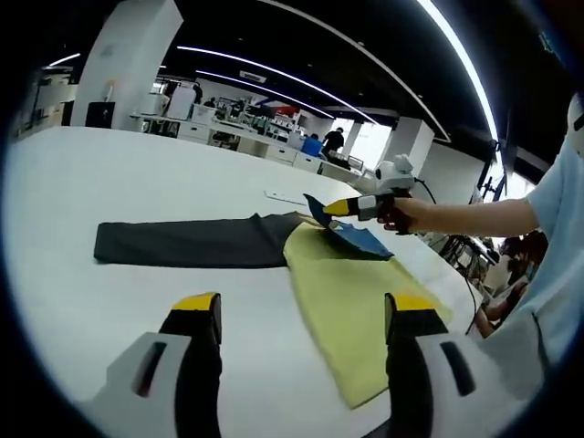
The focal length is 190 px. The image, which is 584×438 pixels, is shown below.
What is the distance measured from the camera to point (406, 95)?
9.790 ft

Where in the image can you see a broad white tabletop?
[137,173]

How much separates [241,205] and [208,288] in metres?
0.264

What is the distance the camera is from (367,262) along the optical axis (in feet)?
1.352

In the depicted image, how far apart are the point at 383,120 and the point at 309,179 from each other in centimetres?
543.1

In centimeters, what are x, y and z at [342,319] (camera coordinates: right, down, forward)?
(5.7, 14.8, 23.4)

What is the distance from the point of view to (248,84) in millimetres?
5227

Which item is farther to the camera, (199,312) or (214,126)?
(214,126)

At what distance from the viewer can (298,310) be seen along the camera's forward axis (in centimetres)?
22.9

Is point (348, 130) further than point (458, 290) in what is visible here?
Yes

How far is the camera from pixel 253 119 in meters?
5.269

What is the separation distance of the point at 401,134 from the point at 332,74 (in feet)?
7.244

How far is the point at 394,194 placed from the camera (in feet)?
1.068

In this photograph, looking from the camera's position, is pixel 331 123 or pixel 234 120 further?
pixel 331 123

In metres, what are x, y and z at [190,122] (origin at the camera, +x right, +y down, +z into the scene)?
(-1.264, -1.026, 1.744)

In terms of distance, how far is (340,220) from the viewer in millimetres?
615

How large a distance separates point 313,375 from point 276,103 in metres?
6.896

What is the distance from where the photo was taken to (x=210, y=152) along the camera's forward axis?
0.792 meters

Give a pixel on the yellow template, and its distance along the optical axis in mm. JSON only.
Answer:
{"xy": [351, 306], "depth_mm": 266}
